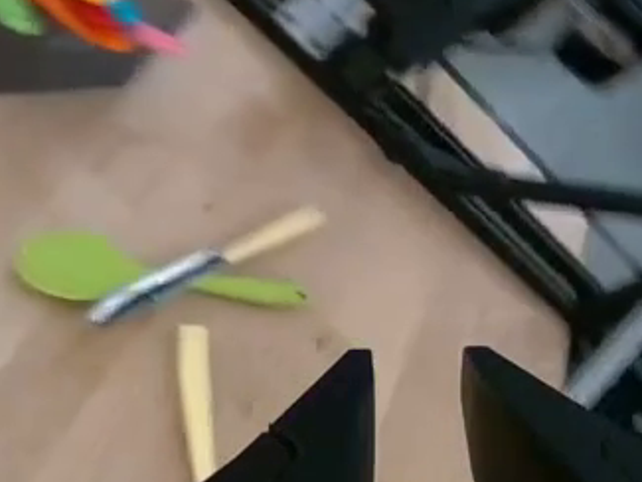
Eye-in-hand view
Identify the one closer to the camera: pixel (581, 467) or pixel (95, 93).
pixel (581, 467)
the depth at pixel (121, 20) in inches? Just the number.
13.6
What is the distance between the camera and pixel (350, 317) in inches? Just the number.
19.9
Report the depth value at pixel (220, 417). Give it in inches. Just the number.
16.1
